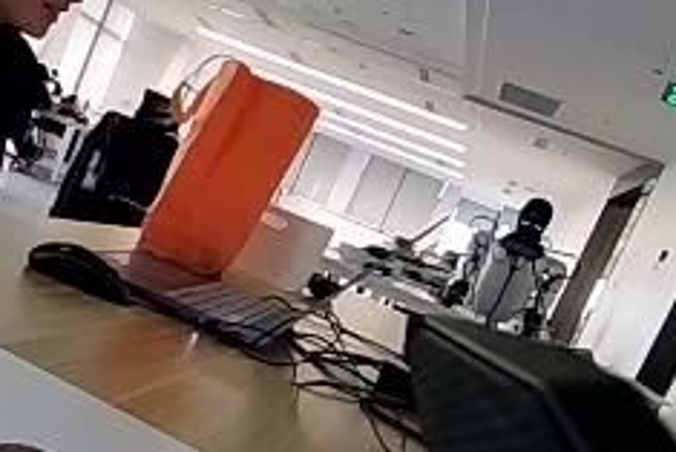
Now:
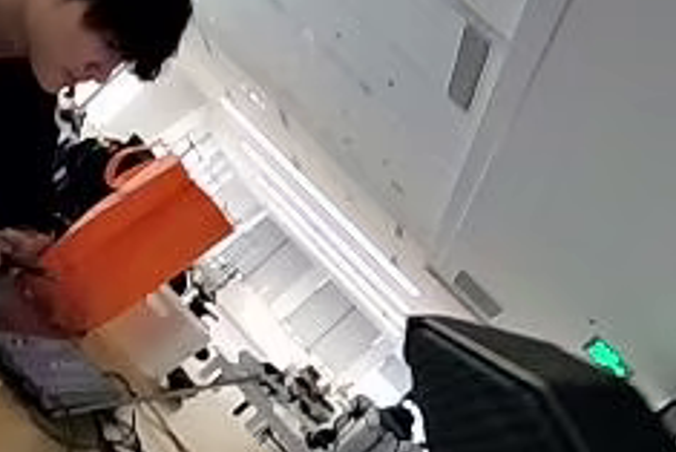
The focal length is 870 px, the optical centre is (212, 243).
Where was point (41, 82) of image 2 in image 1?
moved
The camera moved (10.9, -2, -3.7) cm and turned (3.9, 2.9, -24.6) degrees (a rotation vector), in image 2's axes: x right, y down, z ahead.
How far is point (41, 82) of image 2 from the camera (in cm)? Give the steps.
In image 1: it moved, so can't triangulate
Depth ≈ 100.8 cm
